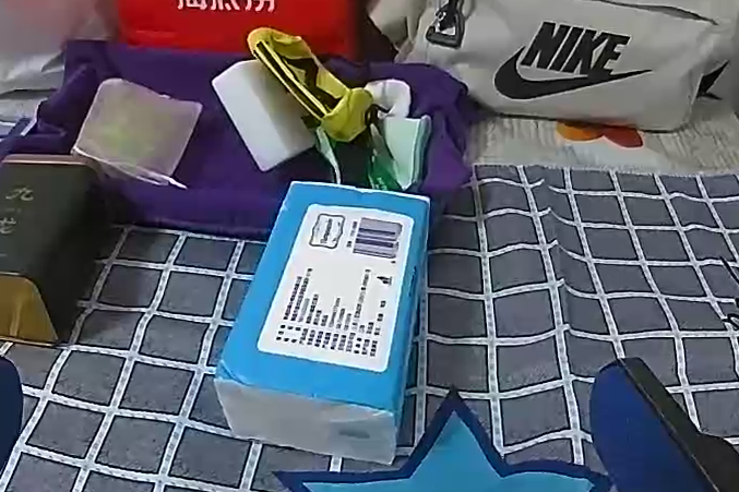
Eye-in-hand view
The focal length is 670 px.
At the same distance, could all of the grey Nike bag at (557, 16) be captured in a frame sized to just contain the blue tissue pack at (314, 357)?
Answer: no
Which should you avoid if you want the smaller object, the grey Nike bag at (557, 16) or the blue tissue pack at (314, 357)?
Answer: the grey Nike bag
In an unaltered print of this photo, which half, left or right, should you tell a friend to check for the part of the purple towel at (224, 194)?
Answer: left
